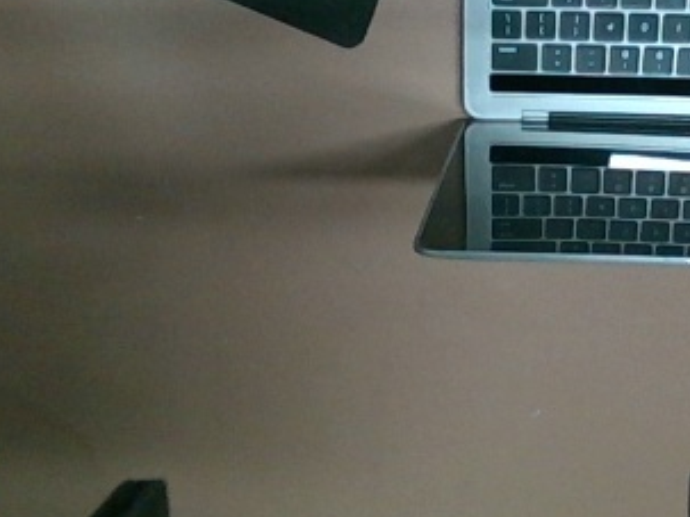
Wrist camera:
Prompt: Find the real distance, not the image one, between the spot at pixel column 556, row 197 and the spot at pixel column 76, row 212.
Response: Approx. 0.326 m

Prompt: i need the depth for the spot at pixel column 203, row 144
Response: Approx. 0.547 m

Prompt: How far apart, point to point, are the spot at pixel column 3, row 96 and the spot at pixel column 422, row 267?
Response: Approx. 0.272 m

Prompt: From this vantage point, how far off is the spot at pixel column 556, row 197?
Response: Approx. 0.387 m

